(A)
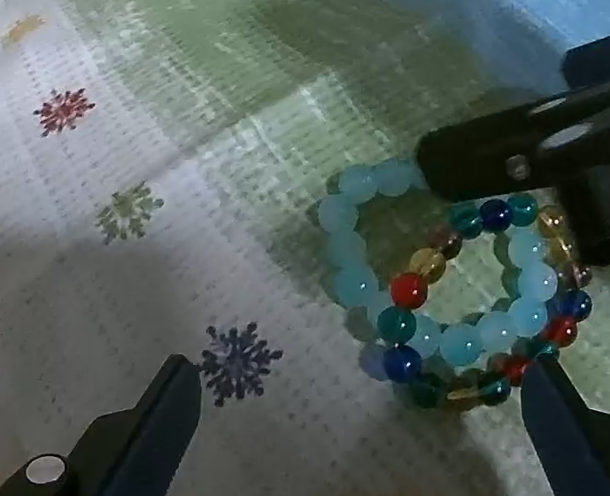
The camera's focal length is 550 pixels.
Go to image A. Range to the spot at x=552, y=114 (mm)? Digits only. 95
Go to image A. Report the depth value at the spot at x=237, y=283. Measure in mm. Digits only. 154
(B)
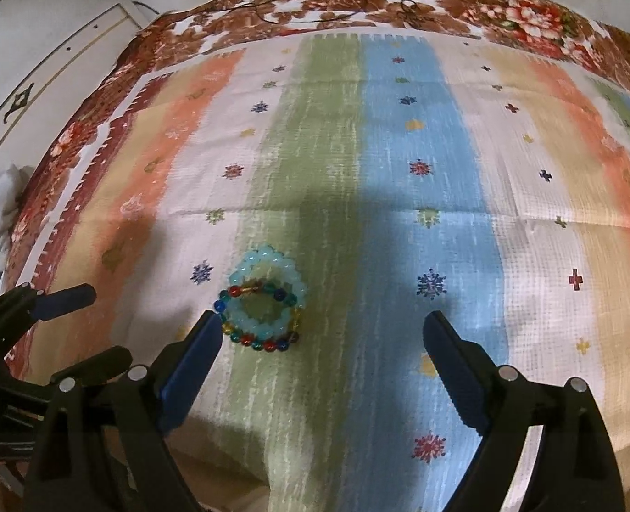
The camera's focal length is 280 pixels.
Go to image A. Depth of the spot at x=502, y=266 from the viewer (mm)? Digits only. 153
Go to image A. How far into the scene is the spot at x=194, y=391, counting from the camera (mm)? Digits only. 116
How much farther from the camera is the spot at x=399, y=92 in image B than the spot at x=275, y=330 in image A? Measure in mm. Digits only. 155
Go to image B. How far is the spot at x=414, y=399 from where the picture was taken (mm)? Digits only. 163
